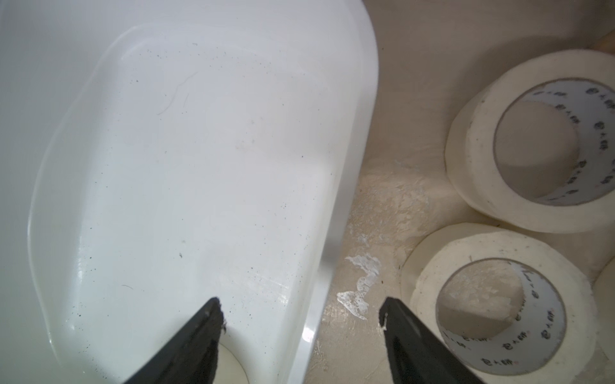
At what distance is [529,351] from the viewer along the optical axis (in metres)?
0.162

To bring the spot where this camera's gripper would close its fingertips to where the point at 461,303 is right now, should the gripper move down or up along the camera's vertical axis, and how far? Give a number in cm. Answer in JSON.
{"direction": "down", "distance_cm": 4.5}

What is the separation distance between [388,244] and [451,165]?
0.275ft

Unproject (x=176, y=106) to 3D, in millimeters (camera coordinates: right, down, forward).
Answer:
(-147, -89, 247)

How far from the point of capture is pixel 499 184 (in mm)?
154

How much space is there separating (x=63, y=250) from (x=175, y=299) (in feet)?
0.562

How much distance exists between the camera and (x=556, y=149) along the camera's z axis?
0.176 metres

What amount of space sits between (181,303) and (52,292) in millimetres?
182

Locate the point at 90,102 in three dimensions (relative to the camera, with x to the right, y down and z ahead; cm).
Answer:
(-27.1, -10.3, 27.2)

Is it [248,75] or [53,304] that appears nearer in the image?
[248,75]

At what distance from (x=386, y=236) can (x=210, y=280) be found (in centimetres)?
19.6

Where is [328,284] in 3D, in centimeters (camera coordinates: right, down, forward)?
(1.4, 5.1, 12.5)

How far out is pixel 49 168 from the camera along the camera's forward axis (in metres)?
0.261

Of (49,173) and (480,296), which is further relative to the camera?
(49,173)

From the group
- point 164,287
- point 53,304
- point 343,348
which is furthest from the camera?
point 53,304

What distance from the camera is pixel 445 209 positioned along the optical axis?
194mm

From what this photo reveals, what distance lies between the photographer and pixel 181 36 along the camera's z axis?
0.235 metres

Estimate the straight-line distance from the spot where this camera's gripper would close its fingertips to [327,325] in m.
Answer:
0.149

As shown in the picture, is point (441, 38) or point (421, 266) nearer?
point (421, 266)

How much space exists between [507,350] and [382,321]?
0.094 metres

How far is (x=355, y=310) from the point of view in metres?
0.214

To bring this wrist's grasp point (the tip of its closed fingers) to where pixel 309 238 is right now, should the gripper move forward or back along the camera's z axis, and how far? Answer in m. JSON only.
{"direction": "forward", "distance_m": 0.125}

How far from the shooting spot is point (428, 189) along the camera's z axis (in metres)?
0.197

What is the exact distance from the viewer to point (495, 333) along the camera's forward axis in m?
0.188

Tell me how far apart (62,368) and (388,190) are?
0.468m

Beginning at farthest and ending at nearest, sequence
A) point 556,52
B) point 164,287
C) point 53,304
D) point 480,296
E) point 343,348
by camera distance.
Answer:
point 53,304
point 164,287
point 343,348
point 480,296
point 556,52

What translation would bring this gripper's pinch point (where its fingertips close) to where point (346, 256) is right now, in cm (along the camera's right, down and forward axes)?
(4.1, 1.1, 12.0)
